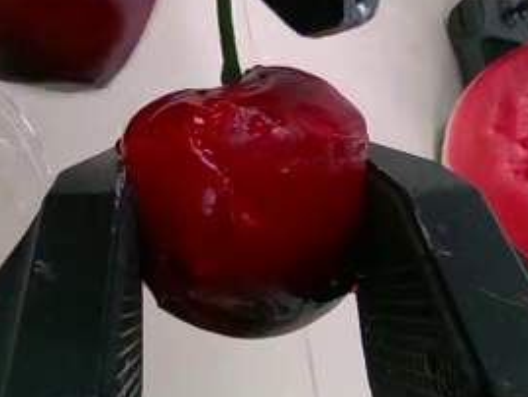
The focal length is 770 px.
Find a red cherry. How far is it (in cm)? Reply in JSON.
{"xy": [246, 171], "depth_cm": 8.0}
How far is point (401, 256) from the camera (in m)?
0.074
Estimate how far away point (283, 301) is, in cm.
8.2
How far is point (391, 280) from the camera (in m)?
0.077
